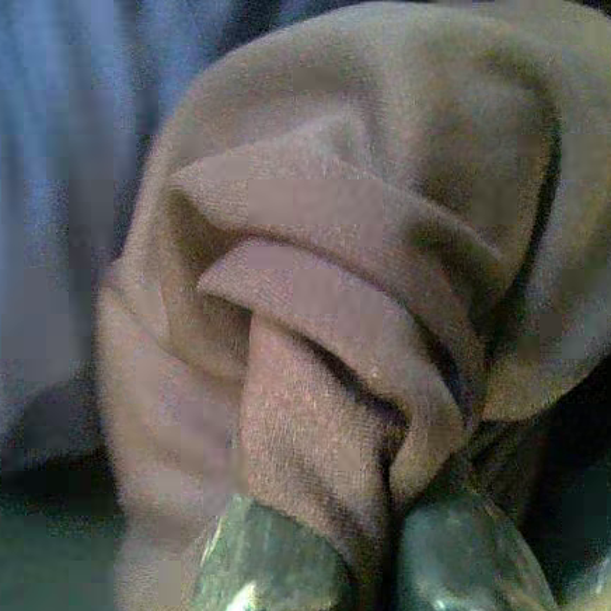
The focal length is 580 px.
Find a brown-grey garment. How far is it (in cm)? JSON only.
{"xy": [344, 286], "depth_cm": 6.7}
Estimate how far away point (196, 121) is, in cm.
9.0
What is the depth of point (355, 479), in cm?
6.1
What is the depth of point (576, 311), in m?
0.082
